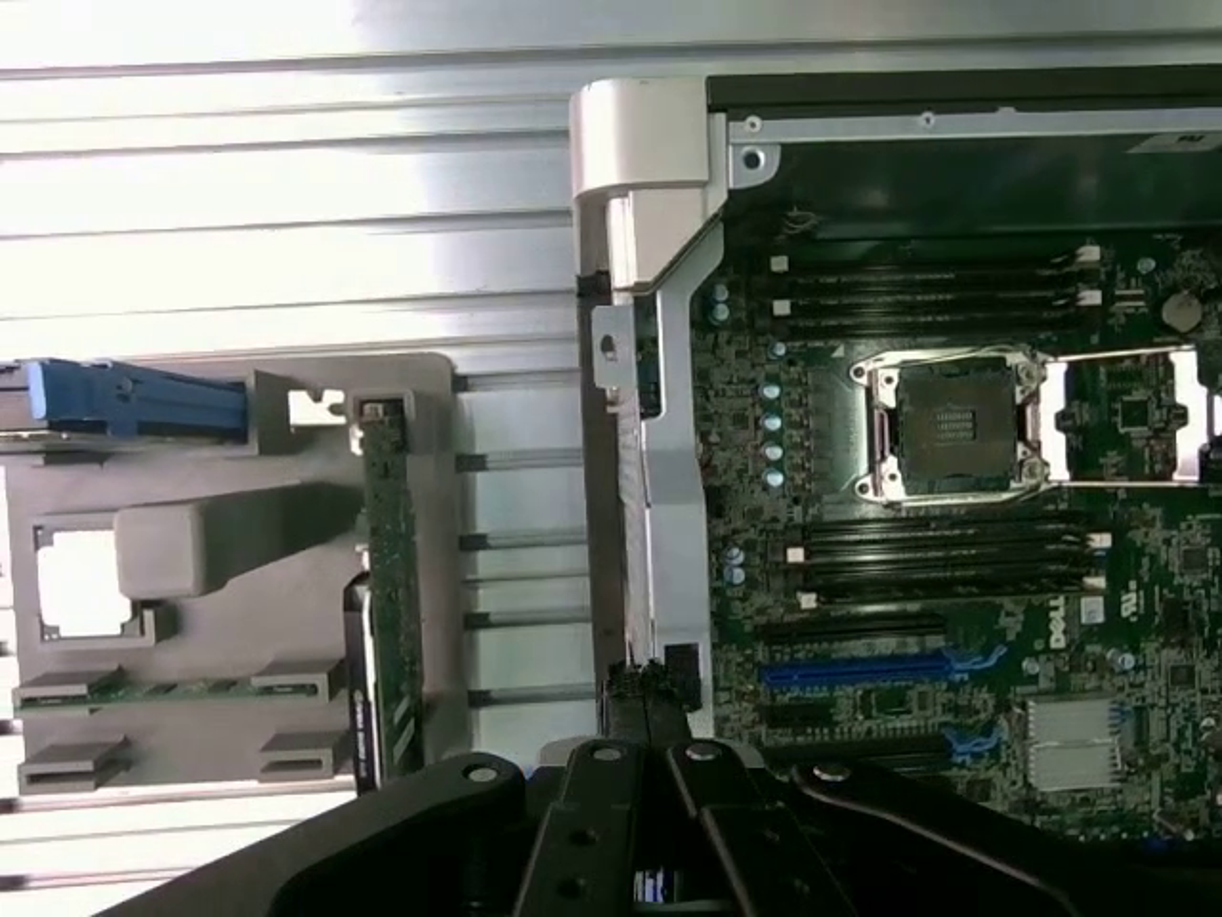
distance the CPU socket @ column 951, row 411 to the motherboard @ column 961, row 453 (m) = 0.02
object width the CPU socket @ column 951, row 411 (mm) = 82
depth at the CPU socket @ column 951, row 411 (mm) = 362
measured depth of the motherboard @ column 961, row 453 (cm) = 36
